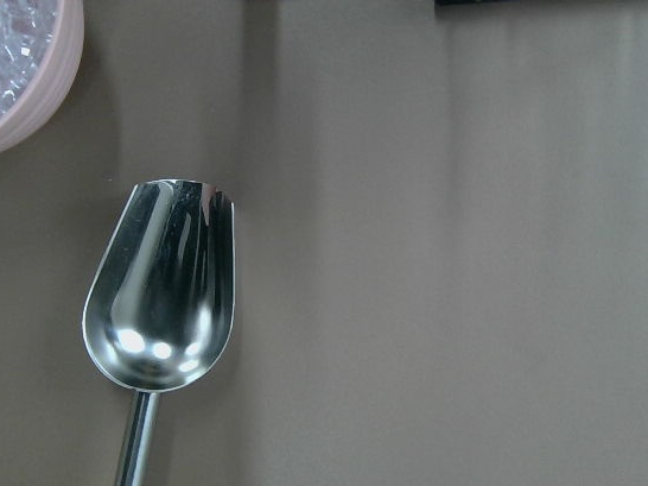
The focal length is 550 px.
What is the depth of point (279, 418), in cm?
40.4
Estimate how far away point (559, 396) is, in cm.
40.5
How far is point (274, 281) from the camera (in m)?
0.400
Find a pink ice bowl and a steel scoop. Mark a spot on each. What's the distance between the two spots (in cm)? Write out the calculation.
Pink ice bowl: pixel (10, 73), depth ≈ 34.6 cm
Steel scoop: pixel (164, 296), depth ≈ 36.8 cm
Difference across the image ≈ 16.8 cm
Depth difference = 36.8 − 34.6 = 2.2 cm
Total distance = √(difference across the image² + depth difference²) = √(16.8² + 2.2²) = 16.9 cm
